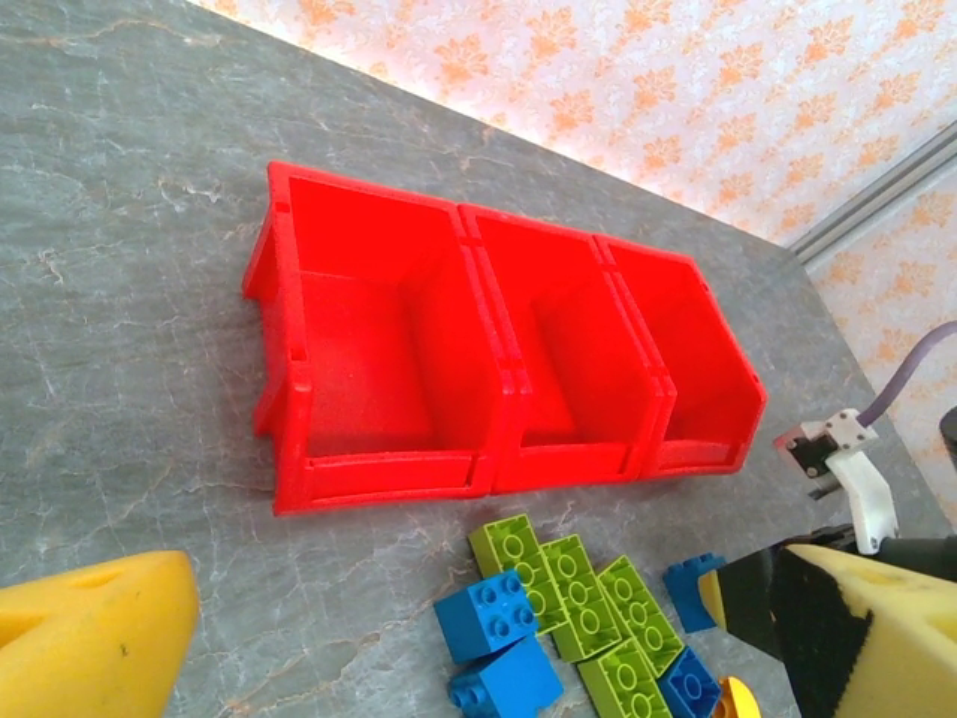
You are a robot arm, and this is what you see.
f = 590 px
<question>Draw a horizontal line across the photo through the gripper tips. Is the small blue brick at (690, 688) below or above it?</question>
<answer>Below</answer>
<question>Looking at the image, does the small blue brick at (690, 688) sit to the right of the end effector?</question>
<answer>Yes</answer>
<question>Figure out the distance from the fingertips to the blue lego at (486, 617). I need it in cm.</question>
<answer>Around 21 cm</answer>
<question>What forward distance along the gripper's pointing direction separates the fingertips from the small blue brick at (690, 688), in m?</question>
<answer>Around 0.16 m</answer>
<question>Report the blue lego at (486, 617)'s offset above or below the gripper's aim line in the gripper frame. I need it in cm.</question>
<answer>17 cm down</answer>
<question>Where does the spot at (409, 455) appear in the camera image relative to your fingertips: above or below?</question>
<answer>Above</answer>
